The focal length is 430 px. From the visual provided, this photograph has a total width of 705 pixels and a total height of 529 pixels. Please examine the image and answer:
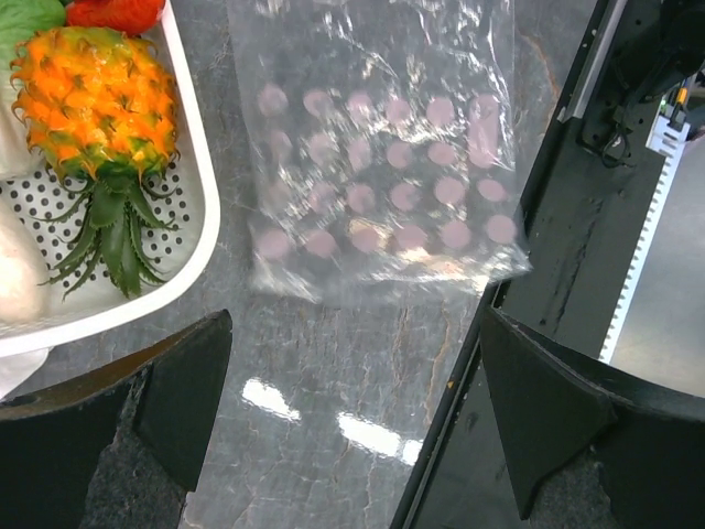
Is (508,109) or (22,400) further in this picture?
(508,109)

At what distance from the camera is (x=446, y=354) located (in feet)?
1.326

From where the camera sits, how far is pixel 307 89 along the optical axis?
40.3 centimetres

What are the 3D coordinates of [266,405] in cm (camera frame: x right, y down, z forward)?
(-8.1, 12.1, 37.7)

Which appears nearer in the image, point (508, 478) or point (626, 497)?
point (626, 497)

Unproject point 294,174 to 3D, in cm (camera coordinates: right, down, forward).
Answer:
(-5.9, -8.4, 39.6)

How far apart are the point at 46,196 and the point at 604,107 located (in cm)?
53.0

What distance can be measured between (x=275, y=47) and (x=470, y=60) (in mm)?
192

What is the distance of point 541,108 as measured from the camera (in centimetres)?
43.8

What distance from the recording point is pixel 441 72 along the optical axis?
0.425 metres

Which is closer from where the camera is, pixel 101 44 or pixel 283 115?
pixel 101 44

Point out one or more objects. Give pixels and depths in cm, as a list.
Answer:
- orange fruit [100, 99]: 27.9 cm

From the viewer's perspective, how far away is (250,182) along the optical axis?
389mm

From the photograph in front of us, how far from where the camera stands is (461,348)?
407 millimetres

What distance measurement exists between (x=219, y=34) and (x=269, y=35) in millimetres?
45

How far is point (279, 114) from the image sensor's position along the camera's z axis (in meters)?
0.398

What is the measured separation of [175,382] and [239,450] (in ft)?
0.991

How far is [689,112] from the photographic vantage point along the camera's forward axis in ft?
1.519
